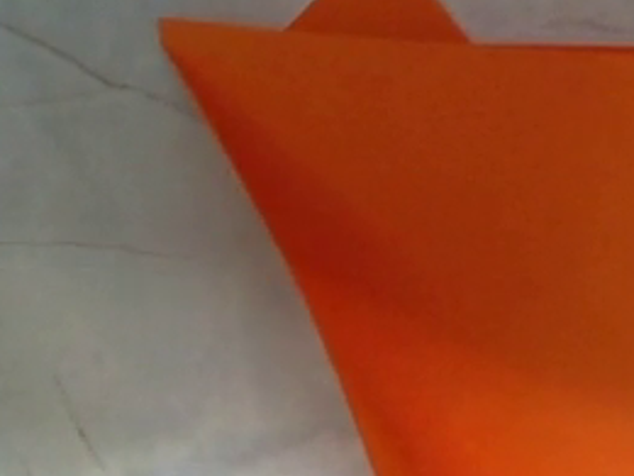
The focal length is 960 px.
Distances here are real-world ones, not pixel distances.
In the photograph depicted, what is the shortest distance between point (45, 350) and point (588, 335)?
7.2 centimetres

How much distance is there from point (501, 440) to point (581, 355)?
1.7 centimetres

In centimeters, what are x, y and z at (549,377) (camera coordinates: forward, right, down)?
(13.2, 3.3, 1.9)

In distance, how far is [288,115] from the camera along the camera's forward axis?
122mm

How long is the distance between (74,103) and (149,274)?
0.02 metres

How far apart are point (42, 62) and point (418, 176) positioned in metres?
0.05

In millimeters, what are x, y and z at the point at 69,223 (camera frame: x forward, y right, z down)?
(121, -29, -1)

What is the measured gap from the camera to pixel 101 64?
0.389 feet

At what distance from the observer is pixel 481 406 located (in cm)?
13.2

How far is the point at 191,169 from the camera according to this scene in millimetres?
122

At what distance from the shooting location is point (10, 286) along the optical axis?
12.2 cm

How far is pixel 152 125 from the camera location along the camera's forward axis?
0.12m

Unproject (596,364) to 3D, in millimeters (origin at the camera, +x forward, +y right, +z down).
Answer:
(132, 40, 18)

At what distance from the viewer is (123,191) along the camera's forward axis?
0.399 feet

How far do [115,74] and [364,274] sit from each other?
0.126 ft

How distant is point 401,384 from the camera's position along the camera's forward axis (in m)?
0.13

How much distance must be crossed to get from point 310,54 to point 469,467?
2.39 inches

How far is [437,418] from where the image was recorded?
13.2cm
